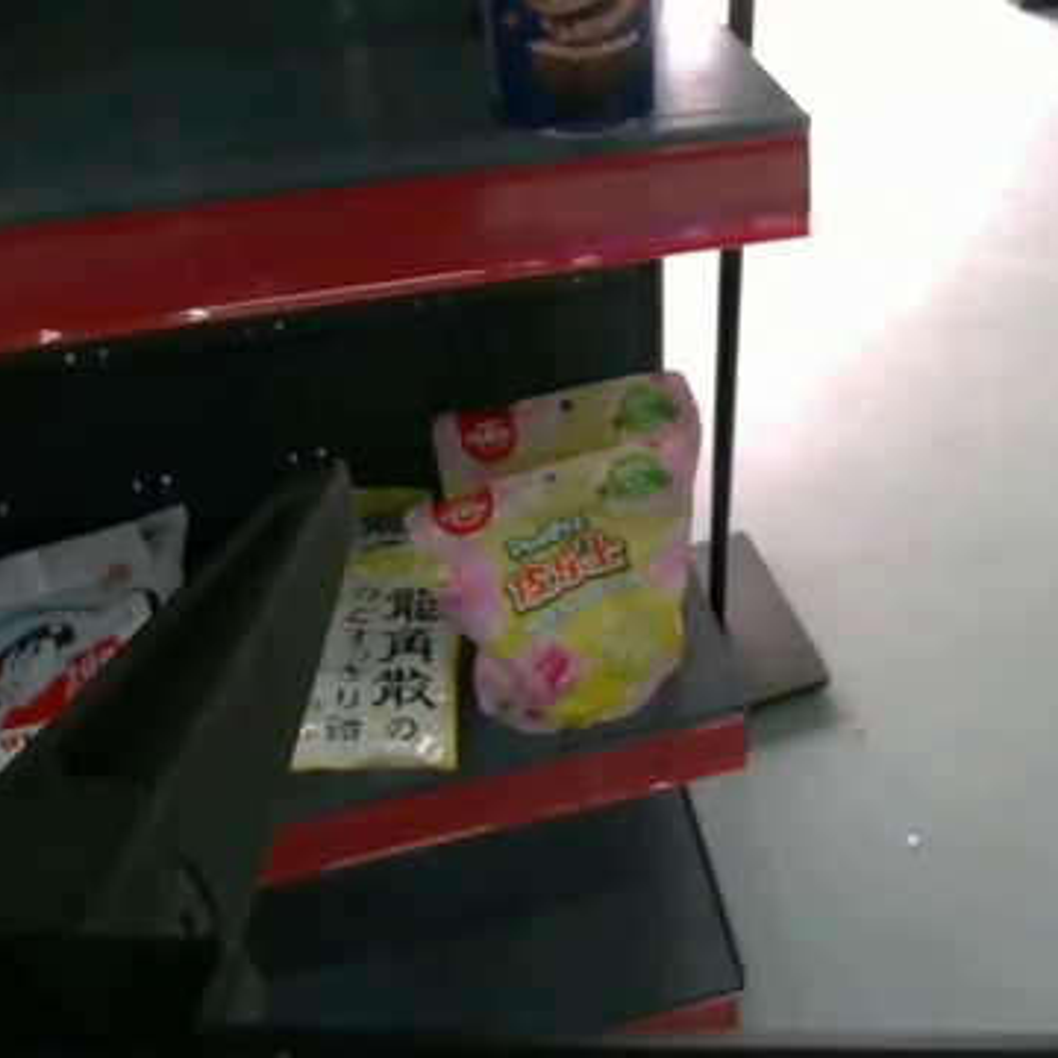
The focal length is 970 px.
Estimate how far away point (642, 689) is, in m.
0.689
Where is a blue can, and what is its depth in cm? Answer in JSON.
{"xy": [574, 45], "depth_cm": 34.6}
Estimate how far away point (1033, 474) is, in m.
1.720
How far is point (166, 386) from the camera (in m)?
0.739
